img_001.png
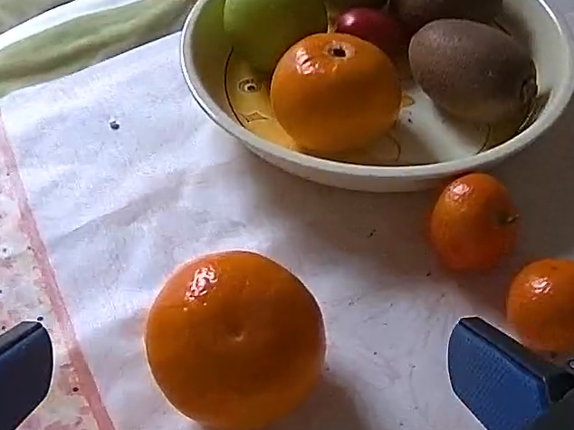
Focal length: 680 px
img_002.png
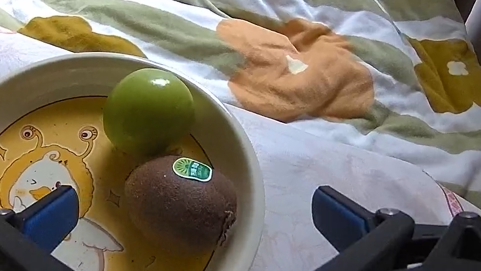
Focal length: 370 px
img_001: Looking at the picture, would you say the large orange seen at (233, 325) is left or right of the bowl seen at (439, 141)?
left
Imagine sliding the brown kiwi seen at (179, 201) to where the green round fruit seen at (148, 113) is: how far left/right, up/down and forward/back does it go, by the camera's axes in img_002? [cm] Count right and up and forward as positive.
(-1.9, +4.3, +2.9)
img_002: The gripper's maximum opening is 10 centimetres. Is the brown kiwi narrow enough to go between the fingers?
Yes.
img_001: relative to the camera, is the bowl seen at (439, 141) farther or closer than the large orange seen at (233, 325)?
farther
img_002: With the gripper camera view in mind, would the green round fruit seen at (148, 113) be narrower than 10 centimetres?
Yes.
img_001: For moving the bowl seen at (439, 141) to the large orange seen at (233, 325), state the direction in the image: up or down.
down
